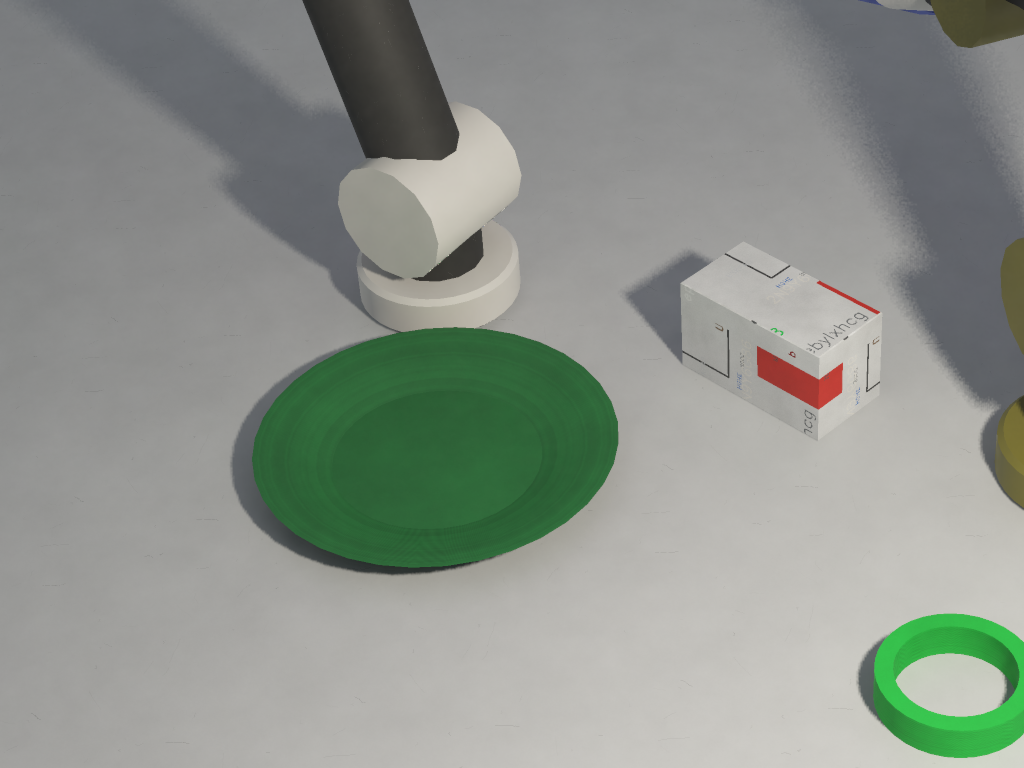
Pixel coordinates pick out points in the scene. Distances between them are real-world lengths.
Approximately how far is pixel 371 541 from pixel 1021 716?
17.47 inches

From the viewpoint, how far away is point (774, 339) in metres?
1.665

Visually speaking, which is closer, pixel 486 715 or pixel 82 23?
pixel 486 715

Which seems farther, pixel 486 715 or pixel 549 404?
pixel 549 404

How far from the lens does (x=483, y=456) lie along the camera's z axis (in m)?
1.690

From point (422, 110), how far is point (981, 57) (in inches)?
22.48

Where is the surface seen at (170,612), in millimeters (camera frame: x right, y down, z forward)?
(-226, 151, 1596)

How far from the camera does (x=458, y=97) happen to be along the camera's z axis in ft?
6.764

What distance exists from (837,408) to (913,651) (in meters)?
0.232

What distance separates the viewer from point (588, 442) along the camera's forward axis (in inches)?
66.09

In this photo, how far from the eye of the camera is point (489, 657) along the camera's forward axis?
1.544 meters

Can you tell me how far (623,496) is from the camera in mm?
1654

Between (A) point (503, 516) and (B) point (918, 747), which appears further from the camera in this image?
(A) point (503, 516)

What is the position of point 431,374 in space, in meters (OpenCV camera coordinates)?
(-0.059, -0.007, 1.758)

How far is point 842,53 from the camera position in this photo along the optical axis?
2075 millimetres

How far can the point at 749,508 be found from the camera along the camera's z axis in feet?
5.369

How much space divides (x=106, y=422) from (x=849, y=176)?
62.2 cm
